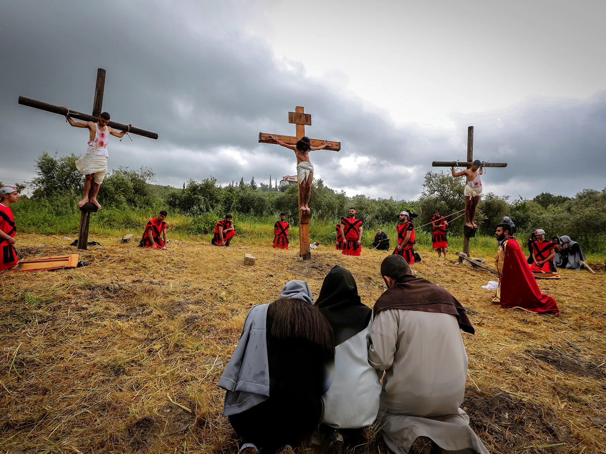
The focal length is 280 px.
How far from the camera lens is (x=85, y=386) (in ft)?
8.32

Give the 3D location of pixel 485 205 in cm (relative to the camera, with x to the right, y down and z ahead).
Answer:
(1453, -173, 2206)

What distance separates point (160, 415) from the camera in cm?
225

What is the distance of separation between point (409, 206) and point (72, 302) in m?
23.8

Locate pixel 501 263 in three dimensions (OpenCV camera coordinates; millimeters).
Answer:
(3981, 732, 5531)

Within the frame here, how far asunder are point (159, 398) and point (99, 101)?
20.2 ft

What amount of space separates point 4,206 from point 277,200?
17.6 meters

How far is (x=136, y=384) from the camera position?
2.60 metres

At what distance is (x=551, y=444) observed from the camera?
1966 mm

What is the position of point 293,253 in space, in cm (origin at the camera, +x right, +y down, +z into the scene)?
(-30, 85, 905)

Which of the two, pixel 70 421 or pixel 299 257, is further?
pixel 299 257

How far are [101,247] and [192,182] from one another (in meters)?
12.6

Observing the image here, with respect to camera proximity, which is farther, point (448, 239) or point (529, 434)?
point (448, 239)

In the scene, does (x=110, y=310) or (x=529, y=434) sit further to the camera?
(x=110, y=310)

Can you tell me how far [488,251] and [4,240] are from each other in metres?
16.1

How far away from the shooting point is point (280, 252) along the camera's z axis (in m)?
9.23

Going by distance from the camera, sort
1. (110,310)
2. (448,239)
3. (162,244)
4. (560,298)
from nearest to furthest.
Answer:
(110,310)
(560,298)
(162,244)
(448,239)

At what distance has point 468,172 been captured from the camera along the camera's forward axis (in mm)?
8376

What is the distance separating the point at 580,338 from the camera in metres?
3.91

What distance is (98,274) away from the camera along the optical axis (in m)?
4.87

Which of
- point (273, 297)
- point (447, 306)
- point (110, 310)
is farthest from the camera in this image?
point (273, 297)

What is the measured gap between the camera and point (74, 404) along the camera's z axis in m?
2.33

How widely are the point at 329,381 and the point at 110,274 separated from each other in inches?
185
